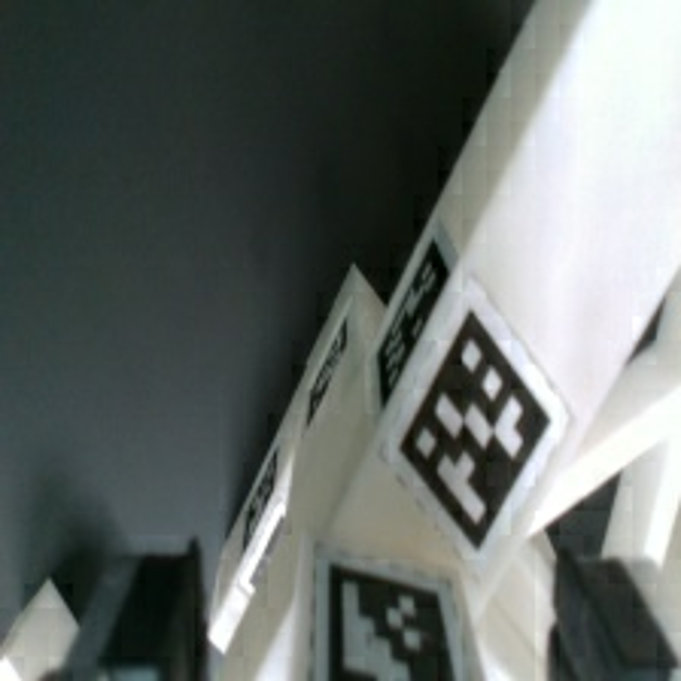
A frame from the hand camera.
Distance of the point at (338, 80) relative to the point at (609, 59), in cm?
11.0
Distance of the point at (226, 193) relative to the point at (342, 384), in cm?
7.6
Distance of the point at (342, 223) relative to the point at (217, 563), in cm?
9.9
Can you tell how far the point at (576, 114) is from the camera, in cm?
7.8
